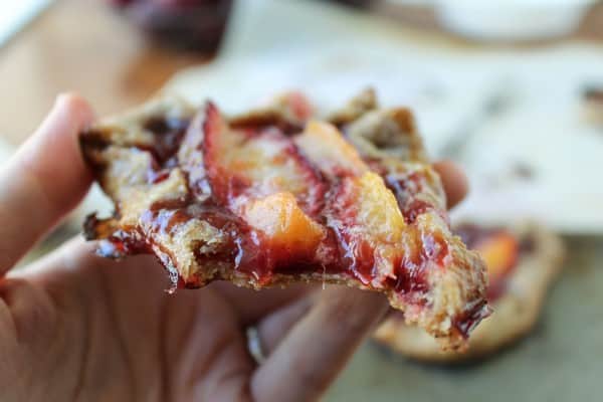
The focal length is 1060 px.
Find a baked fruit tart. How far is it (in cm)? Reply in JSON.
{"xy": [286, 204], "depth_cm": 24.1}
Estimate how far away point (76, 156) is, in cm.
28.8
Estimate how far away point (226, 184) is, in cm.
26.1
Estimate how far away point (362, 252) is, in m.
0.24
